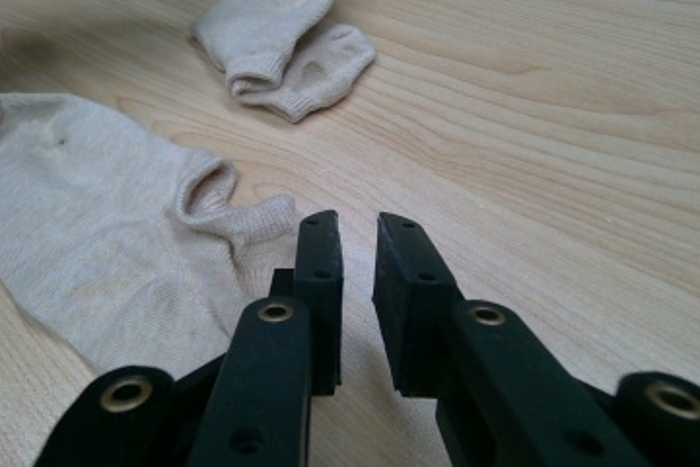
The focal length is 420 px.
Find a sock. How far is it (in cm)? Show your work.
Location: (94, 216)
Opposite edges: (34, 315), (165, 141)
Size in the image = sqrt((165 - 34)^2 + (315 - 141)^2) = 218 px
Real size: about 8.1 cm
Distance = focal length * real size / size in the image = 420 * 8.1 / 218 = 15.6 cm
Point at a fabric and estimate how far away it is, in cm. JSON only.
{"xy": [292, 67], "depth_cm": 19.6}
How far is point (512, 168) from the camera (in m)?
0.154
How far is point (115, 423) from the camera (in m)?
0.053
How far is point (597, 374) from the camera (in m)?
0.109
